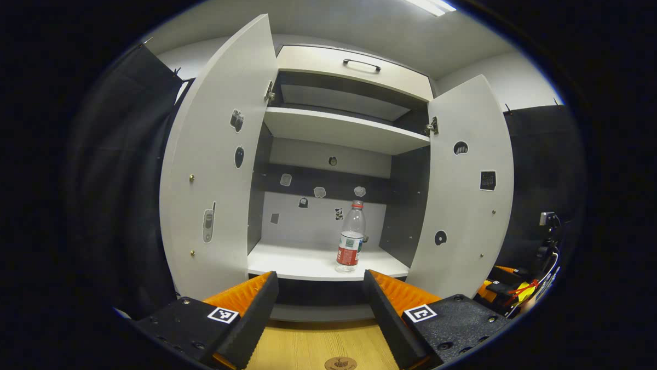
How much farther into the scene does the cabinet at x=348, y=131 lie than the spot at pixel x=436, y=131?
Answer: 3.9 inches
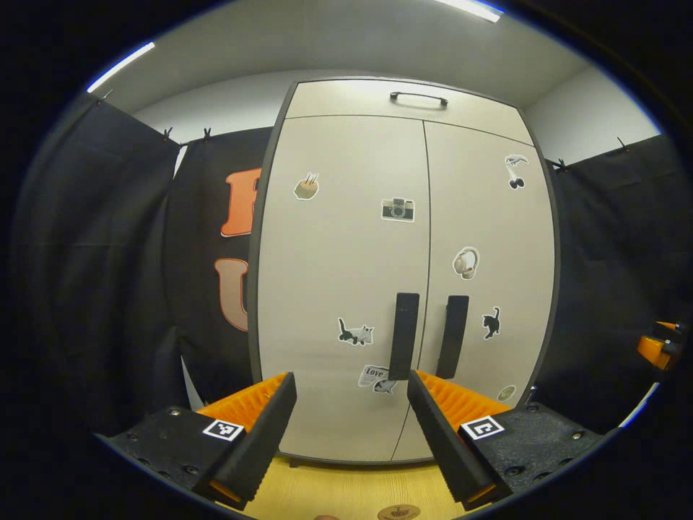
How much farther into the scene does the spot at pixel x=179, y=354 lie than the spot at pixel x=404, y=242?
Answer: 15.5 inches
